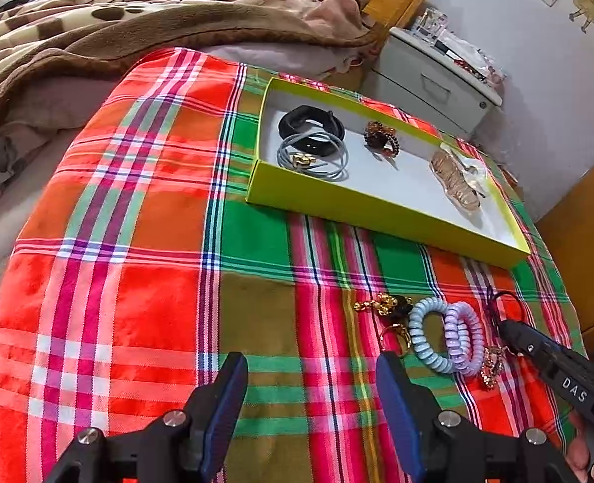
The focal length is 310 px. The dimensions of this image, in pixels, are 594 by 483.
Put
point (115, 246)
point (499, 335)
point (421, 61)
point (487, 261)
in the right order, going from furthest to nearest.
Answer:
point (421, 61)
point (487, 261)
point (499, 335)
point (115, 246)

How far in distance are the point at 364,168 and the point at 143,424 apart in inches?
10.06

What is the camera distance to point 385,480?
118 millimetres

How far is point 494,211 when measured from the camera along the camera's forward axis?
1.008 ft

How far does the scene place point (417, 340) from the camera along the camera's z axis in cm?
17.0

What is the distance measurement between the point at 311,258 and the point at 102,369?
134mm

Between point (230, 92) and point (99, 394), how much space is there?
10.85 inches

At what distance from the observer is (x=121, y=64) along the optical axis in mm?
319

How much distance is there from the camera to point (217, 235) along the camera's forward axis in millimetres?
175

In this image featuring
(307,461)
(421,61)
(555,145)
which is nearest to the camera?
(307,461)

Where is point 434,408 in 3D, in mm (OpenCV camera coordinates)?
(41, 49, 75)

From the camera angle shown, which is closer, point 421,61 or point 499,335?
point 499,335

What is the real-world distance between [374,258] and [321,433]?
123 mm

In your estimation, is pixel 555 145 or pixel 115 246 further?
pixel 555 145

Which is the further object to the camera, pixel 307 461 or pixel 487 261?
pixel 487 261

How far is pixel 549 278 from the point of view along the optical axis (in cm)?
30.8

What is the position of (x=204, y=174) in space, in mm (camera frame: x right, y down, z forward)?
(-64, -47, 203)

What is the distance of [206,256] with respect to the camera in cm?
16.3

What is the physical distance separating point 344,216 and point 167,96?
18.9 cm

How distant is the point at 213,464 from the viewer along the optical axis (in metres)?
0.064

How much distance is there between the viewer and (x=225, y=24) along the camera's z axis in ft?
1.461

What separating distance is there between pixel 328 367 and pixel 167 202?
134 mm

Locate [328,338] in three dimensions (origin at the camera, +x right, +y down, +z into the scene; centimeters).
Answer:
(1.7, 5.2, 15.9)
